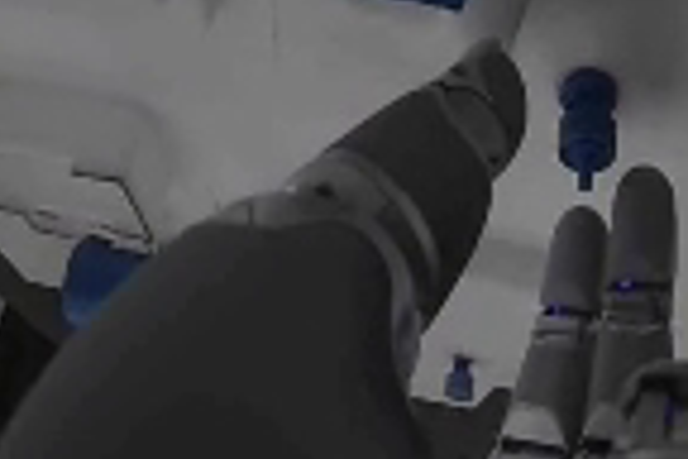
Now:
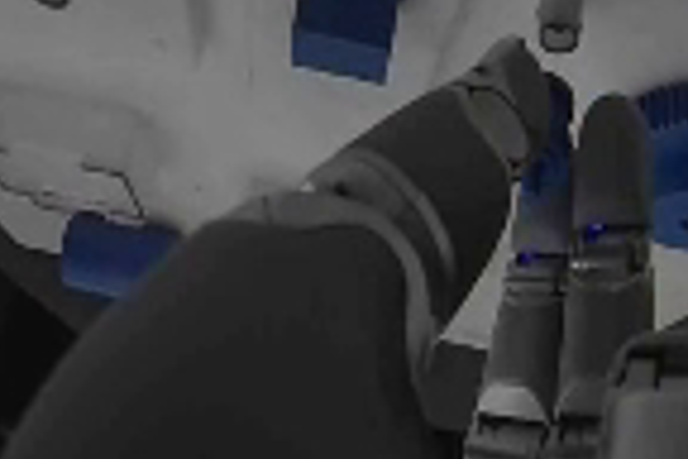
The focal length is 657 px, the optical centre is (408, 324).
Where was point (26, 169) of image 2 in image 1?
[13, 179]
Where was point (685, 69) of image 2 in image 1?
out of view
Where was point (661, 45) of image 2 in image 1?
out of view
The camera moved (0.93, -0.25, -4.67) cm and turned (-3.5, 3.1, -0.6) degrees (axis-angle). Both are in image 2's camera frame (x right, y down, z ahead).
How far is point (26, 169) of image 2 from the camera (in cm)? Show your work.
In image 1: (13, 179)
Lens distortion: too large to triangulate
Estimated depth ≈ 23.0 cm
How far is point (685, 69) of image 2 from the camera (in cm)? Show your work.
In image 1: out of view, so can't triangulate
Estimated depth ≈ 15.7 cm
